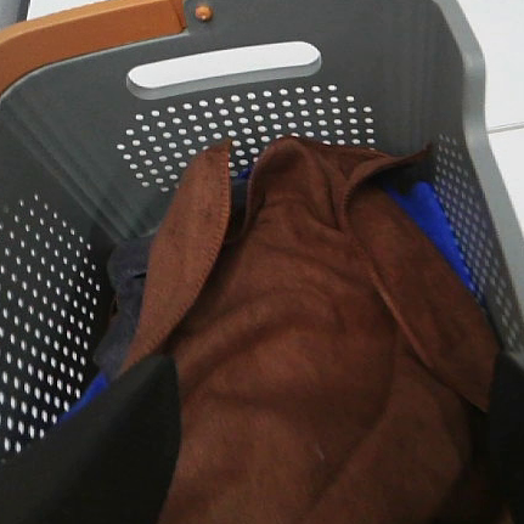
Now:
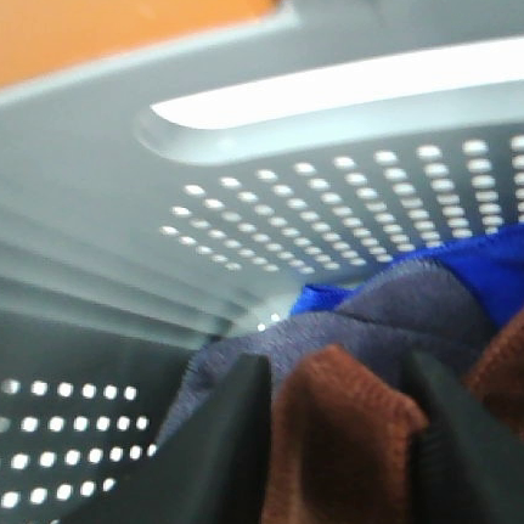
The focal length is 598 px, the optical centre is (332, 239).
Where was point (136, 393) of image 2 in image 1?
[91, 247]
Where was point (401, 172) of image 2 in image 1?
[226, 111]
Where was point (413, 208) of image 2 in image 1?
[234, 138]
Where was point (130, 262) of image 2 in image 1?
[98, 167]
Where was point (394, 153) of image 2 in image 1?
[222, 99]
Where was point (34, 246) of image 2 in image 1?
[63, 141]
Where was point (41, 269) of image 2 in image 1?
[62, 155]
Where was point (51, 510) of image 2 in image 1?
[55, 277]
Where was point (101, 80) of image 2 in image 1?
[120, 54]
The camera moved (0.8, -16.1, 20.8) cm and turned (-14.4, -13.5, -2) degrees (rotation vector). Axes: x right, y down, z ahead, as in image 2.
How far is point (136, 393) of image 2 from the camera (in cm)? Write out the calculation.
In image 1: (91, 247)
Lens distortion: small
Corrected for the turn = (91, 247) rotated by (14.4, 13.5, 2) degrees = (242, 92)
Parallax in y = 92 − 393 = -301 px
Pixels from centre = 92 − 239 = -147 px
Depth = (focal length × move down − pixels from centre × move ahead) / parallax = (598 × (-16.1) − (-147) × 20.8) / (-301) = (-9627.8 − (-3057.6)) / (-301) = -6570.2 / (-301) = 21.8 cm
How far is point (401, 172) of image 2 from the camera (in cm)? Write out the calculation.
In image 1: (226, 111)
Lens distortion: small
Corrected for the turn = (226, 111) rotated by (14.4, 13.5, 2) degrees = (373, -58)
Parallax in y = -58 − 172 = -230 px
Pixels from centre = -58 − 239 = -297 px
Depth = (focal length × move down − pixels from centre × move ahead) / parallax = (598 × (-16.1) − (-297) × 20.8) / (-230) = (-9627.8 − (-6177.6)) / (-230) = -3450.2 / (-230) = 15.0 cm
